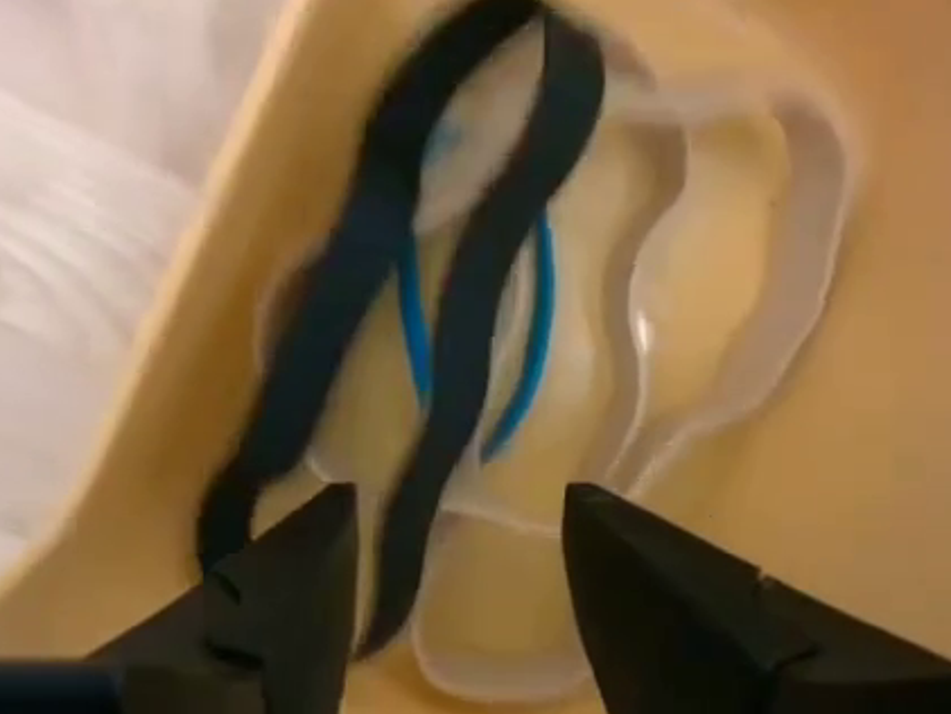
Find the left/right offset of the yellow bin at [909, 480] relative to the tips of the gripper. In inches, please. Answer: 3.4 in right
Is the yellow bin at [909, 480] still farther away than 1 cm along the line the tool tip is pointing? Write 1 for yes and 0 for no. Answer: 1
